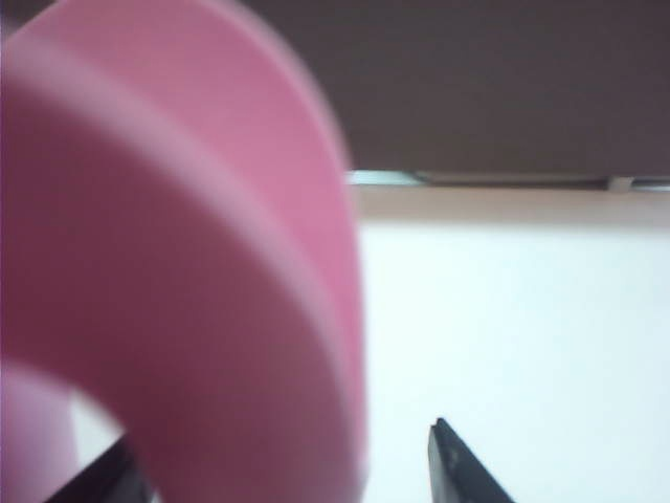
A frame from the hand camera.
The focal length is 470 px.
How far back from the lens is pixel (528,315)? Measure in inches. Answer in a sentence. The distance between the lens and pixel (528,315) is 13.9 in.
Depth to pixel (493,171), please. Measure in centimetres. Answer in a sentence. The estimated depth of pixel (493,171) from the camera is 56.0 cm.
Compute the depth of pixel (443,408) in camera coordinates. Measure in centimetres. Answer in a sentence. From where the picture was taken, pixel (443,408) is about 27.7 cm away.
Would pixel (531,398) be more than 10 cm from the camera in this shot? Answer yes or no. yes
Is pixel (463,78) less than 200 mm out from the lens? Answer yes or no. no
